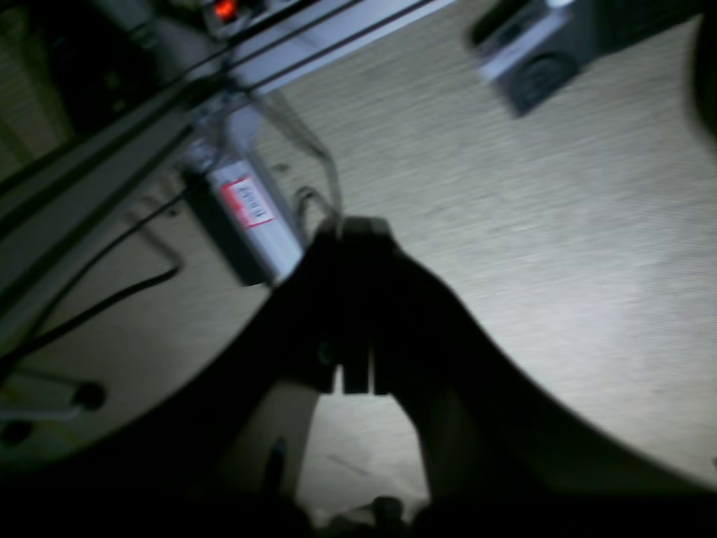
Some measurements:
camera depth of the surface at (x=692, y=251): 65.9 cm.
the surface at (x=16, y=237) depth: 25.5 cm.
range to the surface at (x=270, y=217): 62.3 cm.
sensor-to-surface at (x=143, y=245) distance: 77.3 cm.
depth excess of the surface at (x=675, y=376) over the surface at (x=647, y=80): 33.5 cm.
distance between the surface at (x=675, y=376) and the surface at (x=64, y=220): 107.1 cm.
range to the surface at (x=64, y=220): 29.2 cm.
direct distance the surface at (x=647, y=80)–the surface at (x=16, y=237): 67.2 cm.
